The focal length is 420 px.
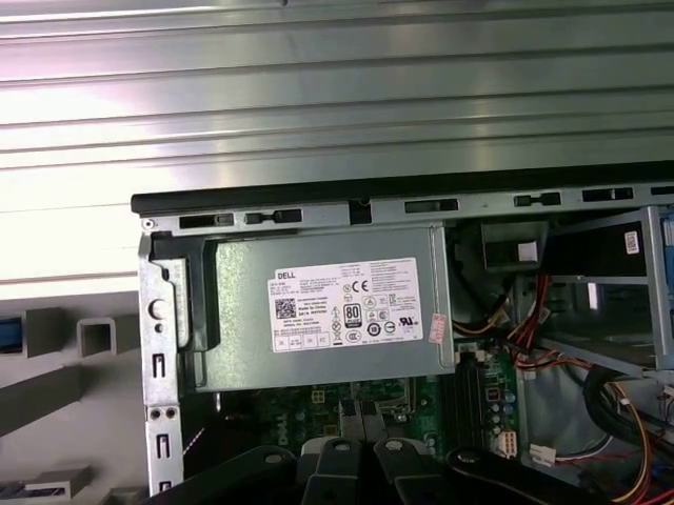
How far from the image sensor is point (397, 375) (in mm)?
214

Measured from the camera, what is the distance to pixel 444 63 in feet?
1.26

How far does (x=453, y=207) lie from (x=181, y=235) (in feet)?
0.45

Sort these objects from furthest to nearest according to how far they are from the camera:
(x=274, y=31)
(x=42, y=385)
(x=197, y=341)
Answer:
(x=274, y=31) > (x=42, y=385) > (x=197, y=341)

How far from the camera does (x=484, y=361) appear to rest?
35.0 centimetres

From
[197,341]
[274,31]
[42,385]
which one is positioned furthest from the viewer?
[274,31]

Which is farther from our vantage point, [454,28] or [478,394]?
[454,28]

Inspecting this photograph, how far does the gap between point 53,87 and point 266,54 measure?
197 millimetres

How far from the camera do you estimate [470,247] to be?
36.9cm

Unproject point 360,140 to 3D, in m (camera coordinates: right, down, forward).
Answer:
(0.022, -0.108, 0.381)

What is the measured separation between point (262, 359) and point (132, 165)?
257mm

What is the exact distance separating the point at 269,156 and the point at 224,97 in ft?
0.22

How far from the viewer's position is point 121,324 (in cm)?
33.2

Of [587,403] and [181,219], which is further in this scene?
[587,403]

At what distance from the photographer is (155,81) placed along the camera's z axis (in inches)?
14.89

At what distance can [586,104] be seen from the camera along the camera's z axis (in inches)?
15.25

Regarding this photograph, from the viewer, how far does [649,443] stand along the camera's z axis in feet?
1.01

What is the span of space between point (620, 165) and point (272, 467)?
0.727 feet

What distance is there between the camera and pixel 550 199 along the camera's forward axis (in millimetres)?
211

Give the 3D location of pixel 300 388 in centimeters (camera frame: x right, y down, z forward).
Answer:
(-3.0, 10.9, 34.7)

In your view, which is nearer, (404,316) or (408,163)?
(404,316)

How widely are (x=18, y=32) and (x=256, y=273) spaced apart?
36.7 centimetres

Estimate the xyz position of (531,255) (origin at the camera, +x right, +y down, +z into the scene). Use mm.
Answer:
(104, -2, 221)
